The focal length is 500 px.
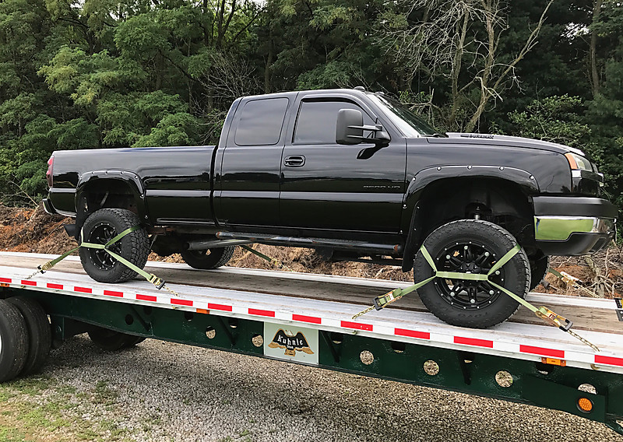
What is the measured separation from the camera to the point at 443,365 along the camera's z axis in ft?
10.9

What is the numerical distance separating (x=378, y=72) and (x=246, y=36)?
642cm

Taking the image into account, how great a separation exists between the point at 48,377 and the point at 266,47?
48.2 feet

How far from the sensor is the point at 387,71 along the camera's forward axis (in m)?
15.5

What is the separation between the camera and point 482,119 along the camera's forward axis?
15.2 metres

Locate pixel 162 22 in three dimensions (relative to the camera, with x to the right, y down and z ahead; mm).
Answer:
(-5071, -6766, 17094)

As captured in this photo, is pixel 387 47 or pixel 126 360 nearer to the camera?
pixel 126 360

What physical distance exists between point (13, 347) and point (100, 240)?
1.36 m

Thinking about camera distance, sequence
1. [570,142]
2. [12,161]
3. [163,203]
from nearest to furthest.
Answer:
[163,203] < [570,142] < [12,161]

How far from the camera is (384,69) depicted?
15.4 meters

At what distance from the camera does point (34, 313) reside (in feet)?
17.0

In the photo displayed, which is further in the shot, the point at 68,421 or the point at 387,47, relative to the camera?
the point at 387,47

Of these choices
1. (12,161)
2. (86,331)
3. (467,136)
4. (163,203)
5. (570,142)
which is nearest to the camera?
(467,136)

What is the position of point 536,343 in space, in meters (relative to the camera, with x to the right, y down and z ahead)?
(1.29, 0.70, 2.88)

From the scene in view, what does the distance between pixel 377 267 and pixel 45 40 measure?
17268 mm

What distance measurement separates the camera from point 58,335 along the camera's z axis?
5.38 meters

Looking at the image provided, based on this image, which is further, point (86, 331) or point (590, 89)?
point (590, 89)

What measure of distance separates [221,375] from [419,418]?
2.18 meters

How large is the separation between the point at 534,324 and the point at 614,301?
1195 millimetres

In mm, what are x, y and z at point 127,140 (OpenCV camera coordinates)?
(-5919, -2590, 16156)

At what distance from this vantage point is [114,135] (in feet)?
53.1

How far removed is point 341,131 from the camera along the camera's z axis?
3.72 metres

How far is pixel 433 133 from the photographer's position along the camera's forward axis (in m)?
4.31
